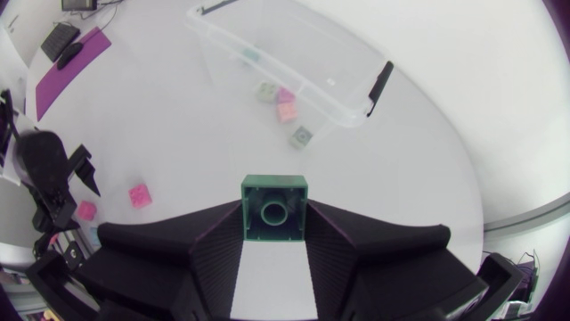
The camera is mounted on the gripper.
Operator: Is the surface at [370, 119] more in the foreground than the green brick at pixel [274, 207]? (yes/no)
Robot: no
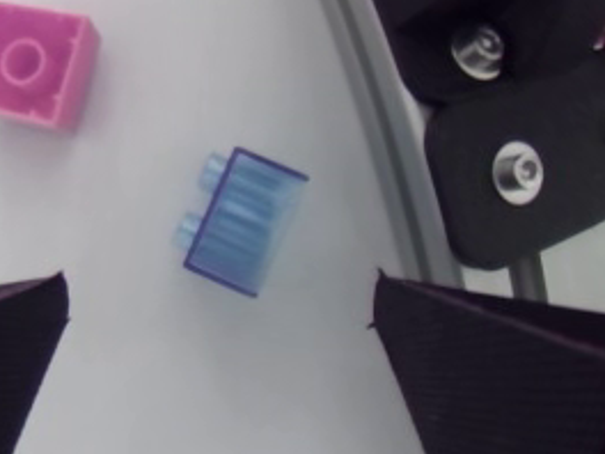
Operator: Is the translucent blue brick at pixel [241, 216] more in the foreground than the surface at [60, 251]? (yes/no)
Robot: yes
